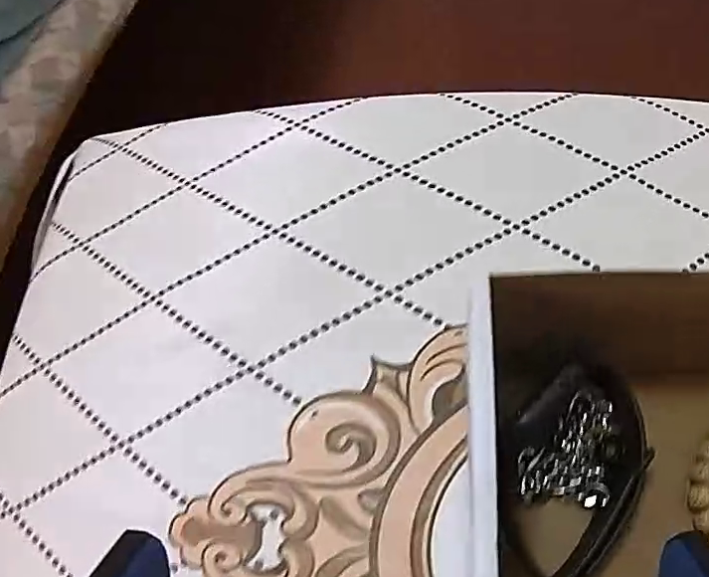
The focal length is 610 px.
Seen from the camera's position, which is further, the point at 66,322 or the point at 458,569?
the point at 66,322

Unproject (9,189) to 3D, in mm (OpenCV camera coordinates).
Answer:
(-269, -83, 418)

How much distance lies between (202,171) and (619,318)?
0.220 m

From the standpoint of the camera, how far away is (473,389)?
0.494 feet

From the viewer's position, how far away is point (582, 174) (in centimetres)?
27.2

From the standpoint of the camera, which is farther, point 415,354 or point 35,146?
point 35,146

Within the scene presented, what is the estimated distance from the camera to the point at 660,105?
28.9cm

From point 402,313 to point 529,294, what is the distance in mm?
82

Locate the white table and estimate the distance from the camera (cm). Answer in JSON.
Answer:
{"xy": [306, 241], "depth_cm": 27.4}

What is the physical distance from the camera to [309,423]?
0.750 feet

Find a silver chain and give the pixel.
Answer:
[570, 470]

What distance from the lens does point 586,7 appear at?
1.075 meters

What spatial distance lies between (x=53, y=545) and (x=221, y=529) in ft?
0.259

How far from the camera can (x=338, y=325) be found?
0.249 metres

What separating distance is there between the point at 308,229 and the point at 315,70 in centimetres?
85.4

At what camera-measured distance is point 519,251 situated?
25.4cm

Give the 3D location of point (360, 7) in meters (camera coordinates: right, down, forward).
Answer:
(0.002, -0.570, 1.144)

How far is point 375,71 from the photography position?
3.361ft

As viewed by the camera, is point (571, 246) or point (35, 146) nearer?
point (571, 246)

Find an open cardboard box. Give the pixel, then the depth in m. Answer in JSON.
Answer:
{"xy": [482, 519], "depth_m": 0.132}
